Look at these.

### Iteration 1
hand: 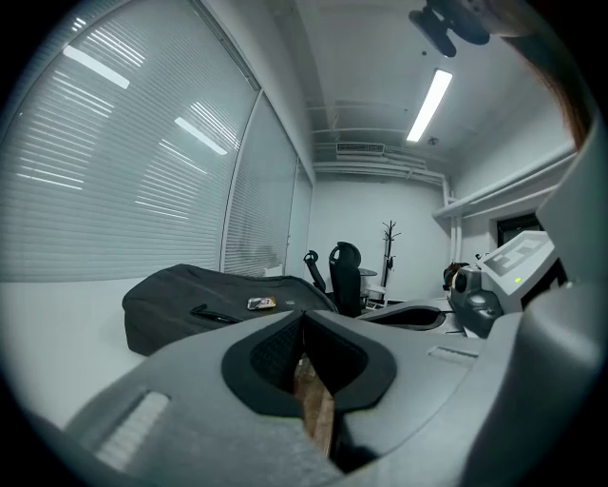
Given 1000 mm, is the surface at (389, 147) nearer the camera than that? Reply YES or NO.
NO
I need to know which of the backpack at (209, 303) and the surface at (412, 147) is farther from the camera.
The surface at (412, 147)
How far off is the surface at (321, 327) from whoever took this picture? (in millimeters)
82 mm
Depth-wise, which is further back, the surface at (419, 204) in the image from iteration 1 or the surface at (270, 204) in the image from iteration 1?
The surface at (419, 204) in the image from iteration 1

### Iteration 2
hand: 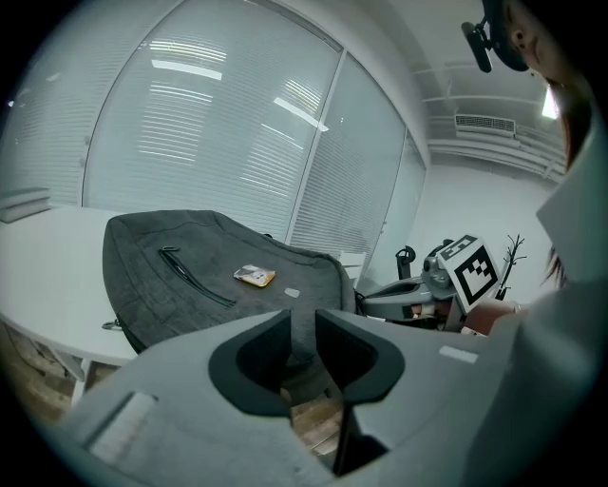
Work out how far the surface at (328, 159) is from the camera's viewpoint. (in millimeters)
817 mm
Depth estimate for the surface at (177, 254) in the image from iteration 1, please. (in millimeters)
547 mm

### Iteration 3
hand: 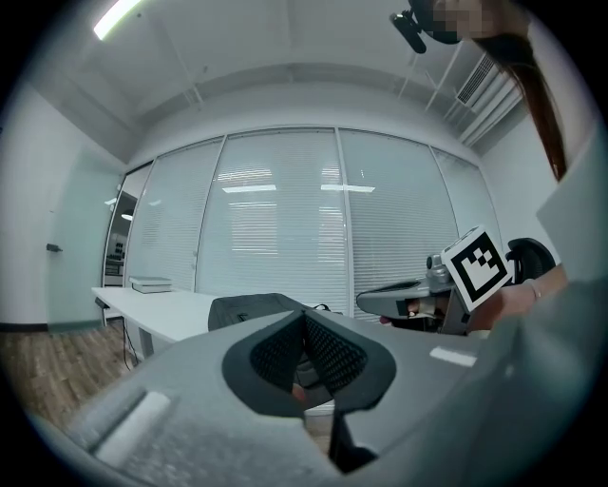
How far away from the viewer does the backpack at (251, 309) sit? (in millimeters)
467 mm
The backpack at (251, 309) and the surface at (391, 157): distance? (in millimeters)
1558 mm
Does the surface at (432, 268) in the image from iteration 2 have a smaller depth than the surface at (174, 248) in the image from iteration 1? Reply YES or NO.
YES
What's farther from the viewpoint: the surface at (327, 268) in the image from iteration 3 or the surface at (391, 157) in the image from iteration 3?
The surface at (391, 157) in the image from iteration 3
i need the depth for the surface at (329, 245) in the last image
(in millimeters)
937 mm
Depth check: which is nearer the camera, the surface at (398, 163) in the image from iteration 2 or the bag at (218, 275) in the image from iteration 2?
The bag at (218, 275) in the image from iteration 2
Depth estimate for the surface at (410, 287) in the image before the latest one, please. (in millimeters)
189 mm
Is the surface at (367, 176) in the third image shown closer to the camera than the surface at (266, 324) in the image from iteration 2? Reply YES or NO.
NO
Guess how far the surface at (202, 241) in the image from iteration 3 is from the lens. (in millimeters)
972 mm
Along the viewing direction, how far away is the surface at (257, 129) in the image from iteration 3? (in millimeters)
1149 mm
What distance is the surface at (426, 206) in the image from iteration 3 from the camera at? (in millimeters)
966 mm
